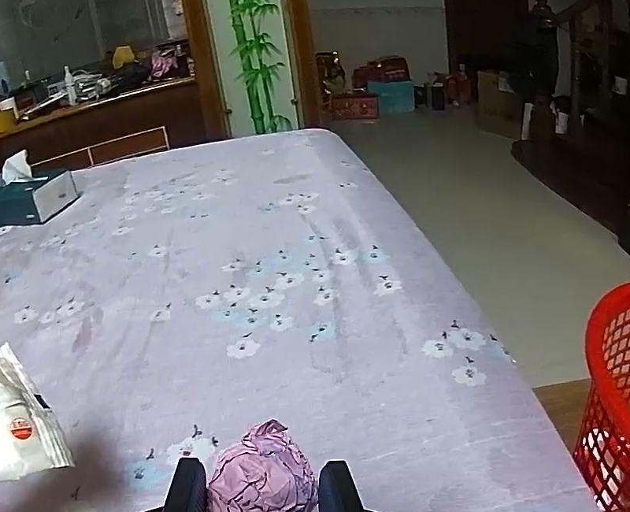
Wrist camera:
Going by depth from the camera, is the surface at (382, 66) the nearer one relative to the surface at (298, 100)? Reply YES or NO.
NO
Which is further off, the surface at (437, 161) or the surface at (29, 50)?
surface at (437, 161)
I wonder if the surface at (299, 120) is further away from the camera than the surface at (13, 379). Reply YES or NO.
YES
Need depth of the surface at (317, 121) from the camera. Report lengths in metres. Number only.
1.28
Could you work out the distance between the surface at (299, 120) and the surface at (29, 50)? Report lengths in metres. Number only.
0.81
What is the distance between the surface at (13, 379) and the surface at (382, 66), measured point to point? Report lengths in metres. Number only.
4.57
